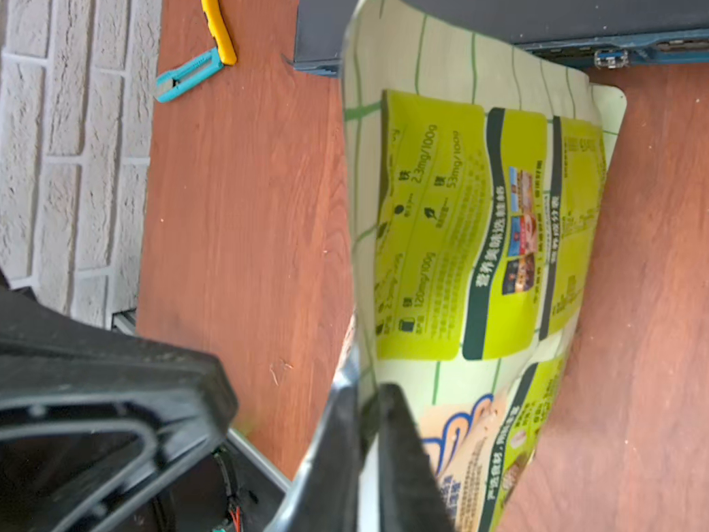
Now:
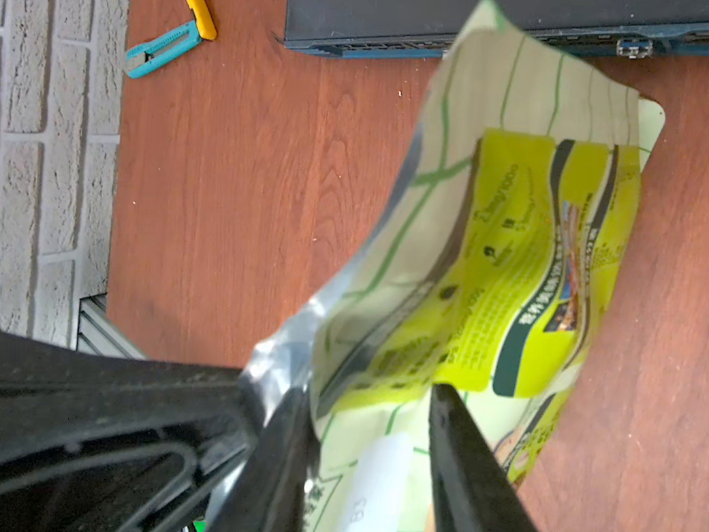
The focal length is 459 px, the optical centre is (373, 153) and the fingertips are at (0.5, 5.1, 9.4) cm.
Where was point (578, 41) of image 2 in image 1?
[562, 53]
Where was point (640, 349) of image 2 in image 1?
[633, 354]
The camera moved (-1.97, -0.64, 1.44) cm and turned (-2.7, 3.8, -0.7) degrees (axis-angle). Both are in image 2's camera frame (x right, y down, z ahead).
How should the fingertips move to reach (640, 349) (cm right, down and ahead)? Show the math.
Same point in image 1: (633, 354)
Lens distortion: small
Corrected for the turn = (633, 354) rotated by (2.7, -3.8, 0.7) degrees = (588, 325)
Shift in x = 588 − 640 = -52 px
Pixels from centre = 588 − 373 = 215 px
Depth = (focal length × move right − pixels from centre × move ahead) ÷ shift = (459 × (-1.97) − 215 × 1.44) ÷ (-52) = (-904.23 − 309.6) ÷ (-52) = -1213.83 ÷ (-52) = 23.3 cm
Right of the camera ≈ 13.6 cm
Down from the camera ≈ 9.3 cm
Offset = (right, down, depth) − fingertips = (13.6, 9.3, 23.3) − (0.5, 5.1, 9.4) = (13.1, 4.2, 13.9) cm
If I closed now, would that point be between the fingertips? no
